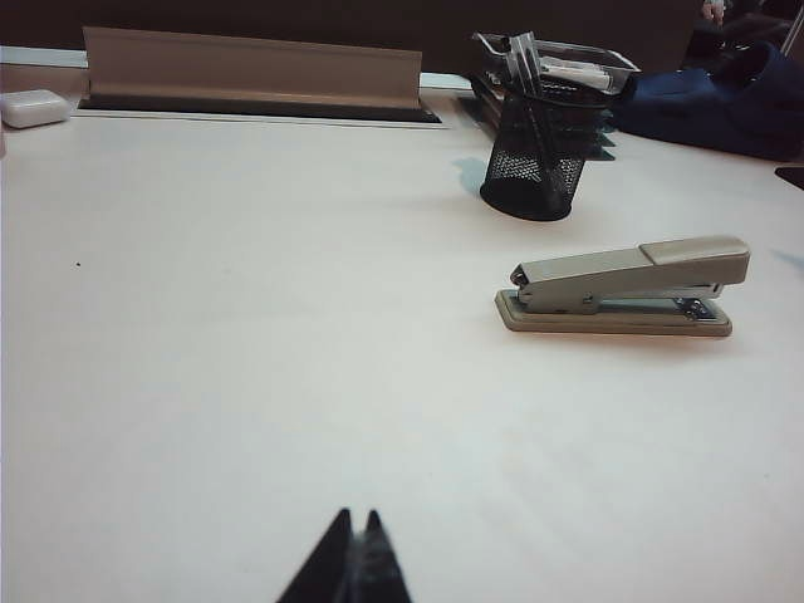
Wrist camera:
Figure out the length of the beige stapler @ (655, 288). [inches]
5

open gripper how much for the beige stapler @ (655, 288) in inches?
2

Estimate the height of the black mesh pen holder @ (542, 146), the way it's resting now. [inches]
4

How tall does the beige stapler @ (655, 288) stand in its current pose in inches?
2

